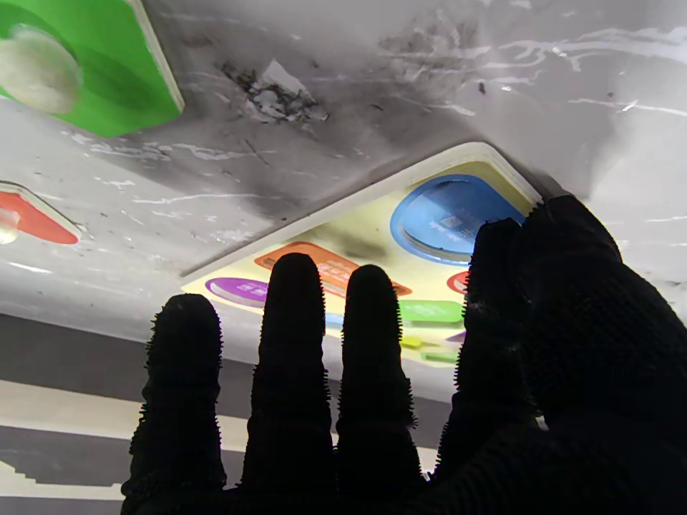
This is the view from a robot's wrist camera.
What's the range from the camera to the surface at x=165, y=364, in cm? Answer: About 10 centimeters.
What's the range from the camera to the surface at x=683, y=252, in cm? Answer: About 12 centimeters.
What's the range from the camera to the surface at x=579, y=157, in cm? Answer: About 9 centimeters.
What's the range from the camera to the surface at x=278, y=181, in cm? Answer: About 11 centimeters.
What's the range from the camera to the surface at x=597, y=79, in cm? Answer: About 7 centimeters.
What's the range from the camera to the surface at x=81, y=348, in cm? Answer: About 43 centimeters.
